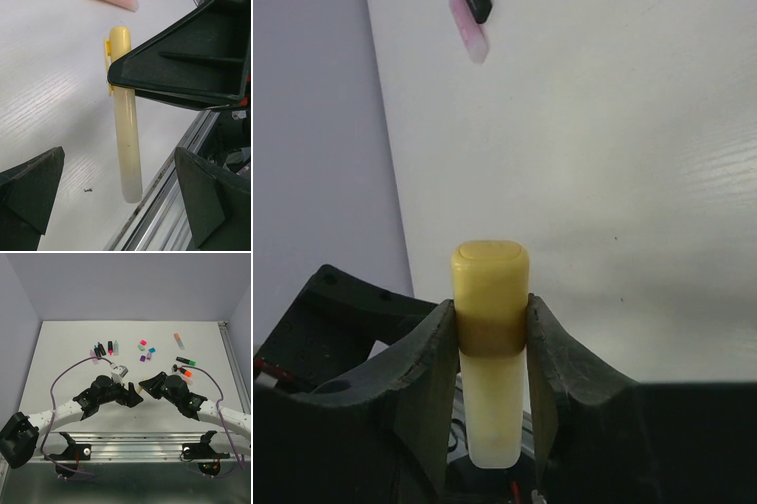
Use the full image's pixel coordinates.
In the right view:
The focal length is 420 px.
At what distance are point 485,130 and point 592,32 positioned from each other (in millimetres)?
169

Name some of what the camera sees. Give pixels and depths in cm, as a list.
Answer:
- yellow cap [490, 275]: 12.6 cm

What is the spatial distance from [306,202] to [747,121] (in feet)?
2.120

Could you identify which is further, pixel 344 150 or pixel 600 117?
pixel 344 150

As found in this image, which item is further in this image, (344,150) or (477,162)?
(344,150)

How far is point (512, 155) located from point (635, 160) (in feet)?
0.494

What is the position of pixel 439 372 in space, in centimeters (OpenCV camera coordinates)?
(-1.5, 2.8, 9.8)

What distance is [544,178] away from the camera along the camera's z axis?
0.355 metres

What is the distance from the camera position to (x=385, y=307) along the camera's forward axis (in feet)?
0.731

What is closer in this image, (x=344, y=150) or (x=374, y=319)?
(x=374, y=319)

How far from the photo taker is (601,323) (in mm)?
317

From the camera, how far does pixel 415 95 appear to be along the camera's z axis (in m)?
0.589

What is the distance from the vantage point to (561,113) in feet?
1.064

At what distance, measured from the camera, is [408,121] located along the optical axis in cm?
63.1

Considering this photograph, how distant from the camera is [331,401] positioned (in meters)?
0.061

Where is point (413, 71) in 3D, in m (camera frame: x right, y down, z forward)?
(-0.127, -0.252, 0.580)

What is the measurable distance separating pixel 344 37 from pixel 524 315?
2.482ft

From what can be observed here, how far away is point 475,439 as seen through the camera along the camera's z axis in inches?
6.71
